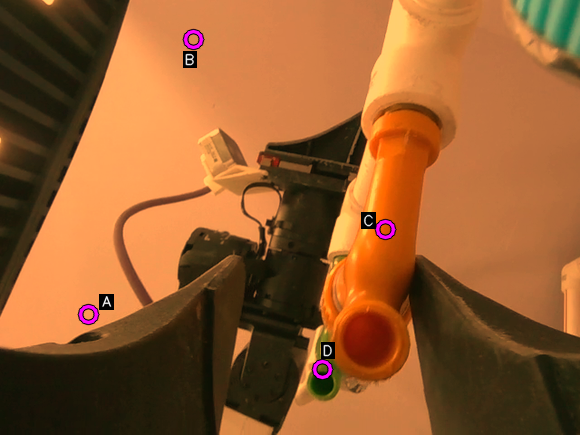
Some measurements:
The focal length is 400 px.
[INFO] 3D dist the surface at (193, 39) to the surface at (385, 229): 73 cm
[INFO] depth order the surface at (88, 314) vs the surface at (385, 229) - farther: The surface at (88, 314)
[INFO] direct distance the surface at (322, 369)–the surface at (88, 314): 60 cm
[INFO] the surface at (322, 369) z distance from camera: 24 cm
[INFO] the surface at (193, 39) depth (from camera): 74 cm
